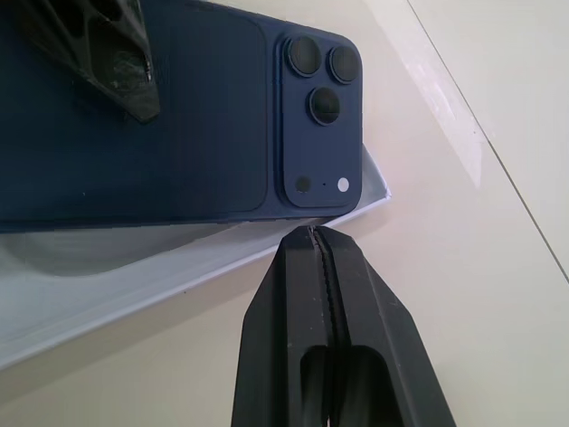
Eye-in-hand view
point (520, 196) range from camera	9.4 in
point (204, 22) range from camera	5.1 in
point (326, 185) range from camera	6.2 in
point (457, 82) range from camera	10.1 in
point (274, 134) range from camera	5.8 in
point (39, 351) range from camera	4.7 in
